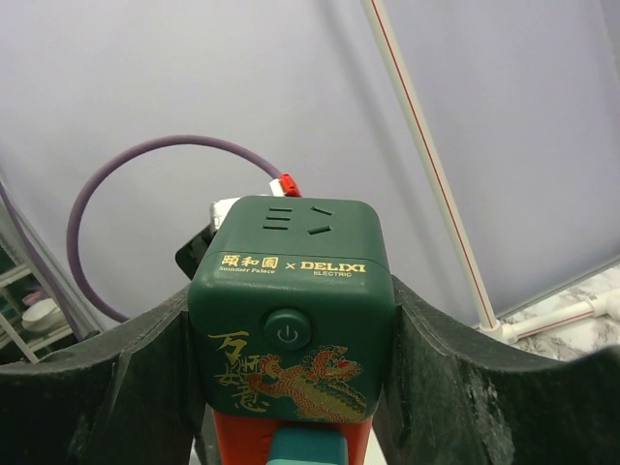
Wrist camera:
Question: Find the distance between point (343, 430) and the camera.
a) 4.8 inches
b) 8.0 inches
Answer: a) 4.8 inches

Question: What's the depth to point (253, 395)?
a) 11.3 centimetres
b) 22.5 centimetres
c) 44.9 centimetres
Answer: a) 11.3 centimetres

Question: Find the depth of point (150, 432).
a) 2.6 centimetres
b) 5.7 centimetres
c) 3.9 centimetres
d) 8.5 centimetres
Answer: d) 8.5 centimetres

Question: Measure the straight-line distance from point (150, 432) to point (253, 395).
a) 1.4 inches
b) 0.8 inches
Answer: a) 1.4 inches

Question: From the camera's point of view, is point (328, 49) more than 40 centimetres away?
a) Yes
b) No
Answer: a) Yes

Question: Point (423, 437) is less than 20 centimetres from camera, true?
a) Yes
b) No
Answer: a) Yes

